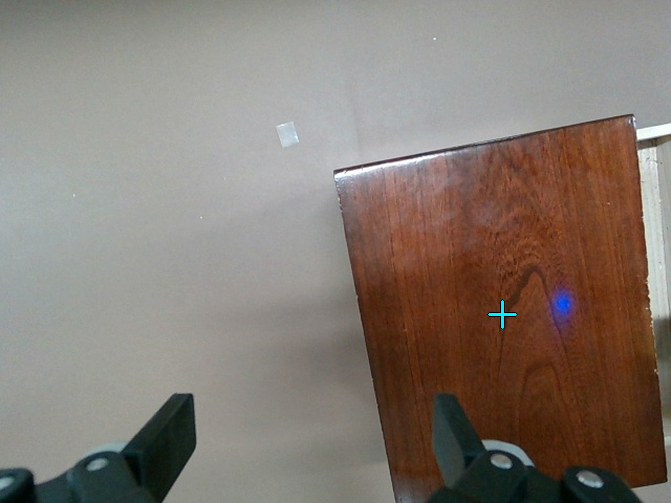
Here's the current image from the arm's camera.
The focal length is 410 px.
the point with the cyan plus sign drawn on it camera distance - 14.2in
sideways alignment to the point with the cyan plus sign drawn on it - right: 6.1in
